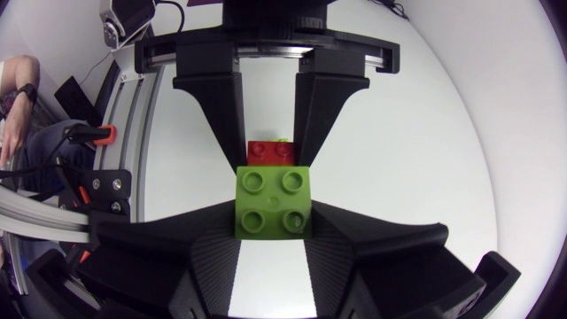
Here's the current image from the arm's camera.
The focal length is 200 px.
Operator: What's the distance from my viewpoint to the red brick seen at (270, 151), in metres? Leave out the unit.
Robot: 0.133
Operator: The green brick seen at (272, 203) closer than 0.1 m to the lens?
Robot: Yes
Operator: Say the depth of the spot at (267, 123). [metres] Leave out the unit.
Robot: 0.304
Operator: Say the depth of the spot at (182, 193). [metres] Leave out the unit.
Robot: 0.246
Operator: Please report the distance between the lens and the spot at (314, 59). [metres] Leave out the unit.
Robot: 0.092
